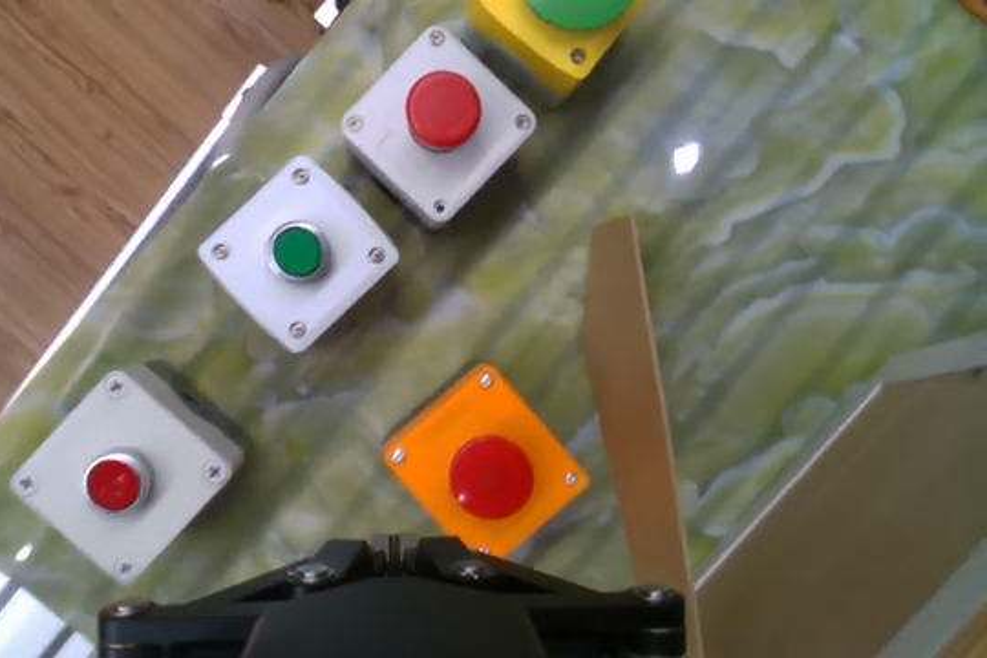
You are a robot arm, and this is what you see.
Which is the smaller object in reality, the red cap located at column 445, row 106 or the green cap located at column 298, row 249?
The green cap.

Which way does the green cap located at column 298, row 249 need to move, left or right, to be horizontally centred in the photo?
Right.

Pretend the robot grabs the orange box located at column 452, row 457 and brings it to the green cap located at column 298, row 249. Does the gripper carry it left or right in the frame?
Left.

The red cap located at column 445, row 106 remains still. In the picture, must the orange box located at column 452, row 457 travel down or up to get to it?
Up.

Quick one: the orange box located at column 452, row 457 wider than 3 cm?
Yes.

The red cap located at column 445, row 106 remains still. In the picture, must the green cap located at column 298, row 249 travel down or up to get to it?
Up.

